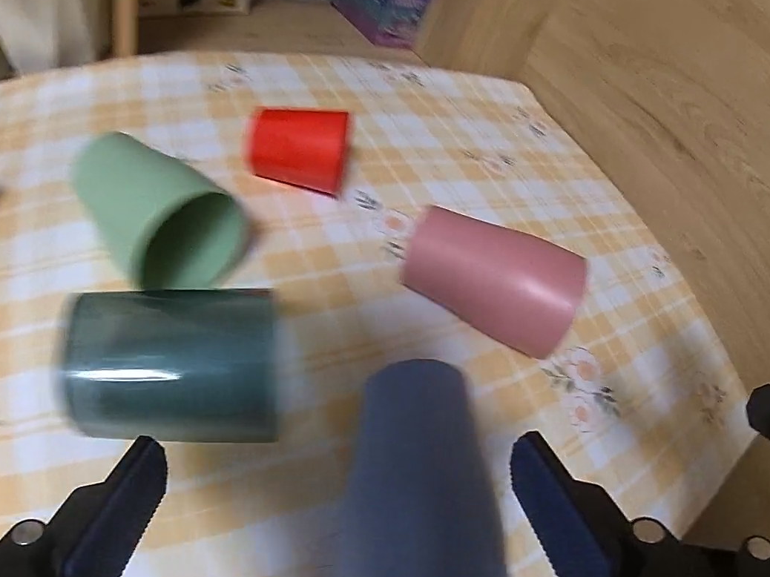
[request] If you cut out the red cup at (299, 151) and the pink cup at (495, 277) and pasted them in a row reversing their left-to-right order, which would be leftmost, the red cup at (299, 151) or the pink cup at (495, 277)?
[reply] The pink cup
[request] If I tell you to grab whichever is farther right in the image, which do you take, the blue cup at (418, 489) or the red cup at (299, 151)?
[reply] The blue cup
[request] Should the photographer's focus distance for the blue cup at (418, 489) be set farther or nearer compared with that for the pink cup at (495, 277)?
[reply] Nearer
